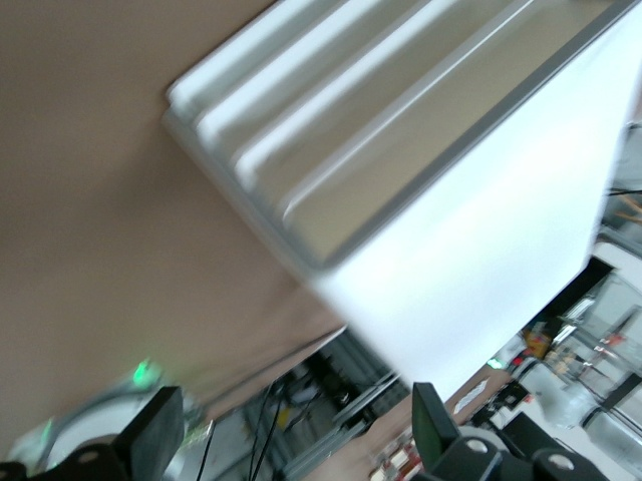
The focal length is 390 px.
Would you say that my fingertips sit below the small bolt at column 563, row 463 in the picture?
No.

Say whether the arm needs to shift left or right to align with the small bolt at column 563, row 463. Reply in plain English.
My answer: right.

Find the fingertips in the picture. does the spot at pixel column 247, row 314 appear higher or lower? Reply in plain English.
The spot at pixel column 247, row 314 is higher in the picture.

